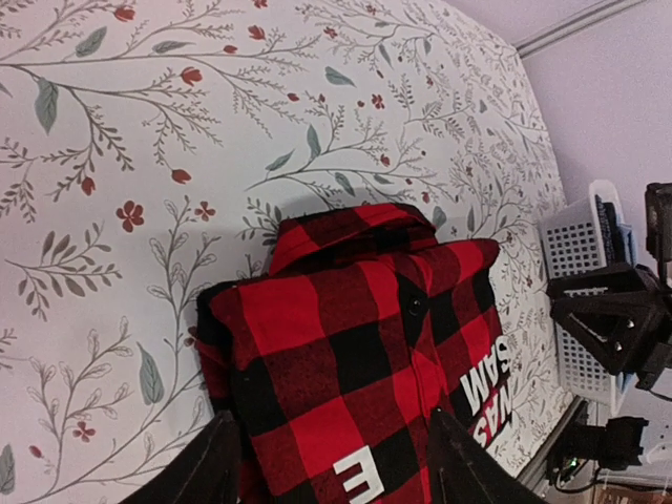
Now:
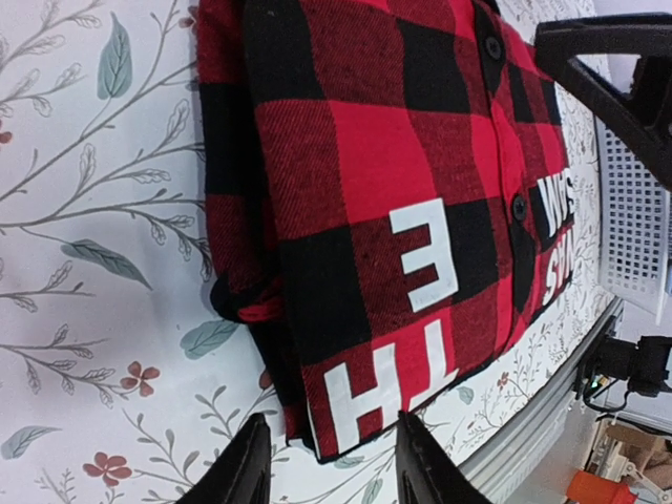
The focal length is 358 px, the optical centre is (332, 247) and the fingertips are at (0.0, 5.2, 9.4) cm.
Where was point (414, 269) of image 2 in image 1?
[352, 488]
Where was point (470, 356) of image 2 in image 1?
out of view
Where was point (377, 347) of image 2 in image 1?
out of view
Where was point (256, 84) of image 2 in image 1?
[248, 426]
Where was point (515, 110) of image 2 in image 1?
[435, 340]
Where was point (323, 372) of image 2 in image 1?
out of view
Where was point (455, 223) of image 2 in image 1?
[379, 454]
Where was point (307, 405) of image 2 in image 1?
out of view
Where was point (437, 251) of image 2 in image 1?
[367, 474]
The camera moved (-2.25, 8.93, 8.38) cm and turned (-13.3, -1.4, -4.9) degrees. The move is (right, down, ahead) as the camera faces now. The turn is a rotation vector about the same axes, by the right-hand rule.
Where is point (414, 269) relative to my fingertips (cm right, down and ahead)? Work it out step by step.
Match in image 1: (352, 488)
Lens distortion: too large to triangulate
Depth ~ 12.2 cm
Right of the camera = (x - centre x) * depth / focal length = (414 - 332) * 12.2 / 358 = 2.8 cm
Down from the camera = (y - centre y) * depth / focal length = (269 - 247) * 12.2 / 358 = 0.7 cm
Offset = (right, down, depth) - fingertips = (2.8, 0.7, 12.2) - (0.0, 5.2, 9.4) = (2.8, -4.5, 2.8) cm
Would the fingertips close on that exact spot? no
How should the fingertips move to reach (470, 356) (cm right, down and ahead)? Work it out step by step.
Match in image 1: out of view, so can't triangulate
Depth ~ 14.2 cm
Right of the camera ~ 6.0 cm
Down from the camera ~ 4.7 cm
Offset = (right, down, depth) - fingertips = (6.0, 4.7, 14.2) - (0.0, 5.2, 9.4) = (6.0, -0.5, 4.8) cm
Would the fingertips close on that exact spot? no
